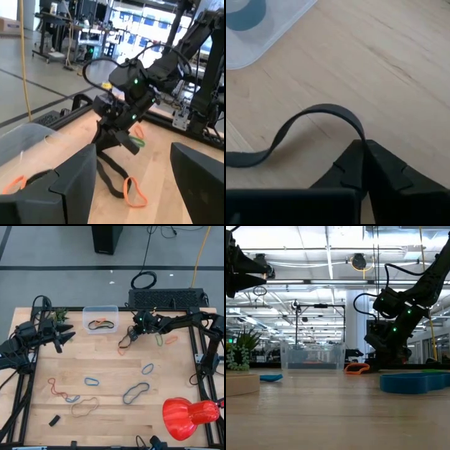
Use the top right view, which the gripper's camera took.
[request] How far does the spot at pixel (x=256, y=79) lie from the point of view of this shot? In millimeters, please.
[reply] 127
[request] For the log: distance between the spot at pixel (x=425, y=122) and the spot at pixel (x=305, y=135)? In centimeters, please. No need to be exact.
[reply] 6
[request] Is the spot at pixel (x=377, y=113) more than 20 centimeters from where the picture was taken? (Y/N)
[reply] N
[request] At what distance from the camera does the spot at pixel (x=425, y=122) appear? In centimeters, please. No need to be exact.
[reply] 10
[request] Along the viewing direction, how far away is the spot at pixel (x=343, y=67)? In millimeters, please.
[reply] 120
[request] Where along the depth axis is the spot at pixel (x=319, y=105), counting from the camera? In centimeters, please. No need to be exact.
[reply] 11
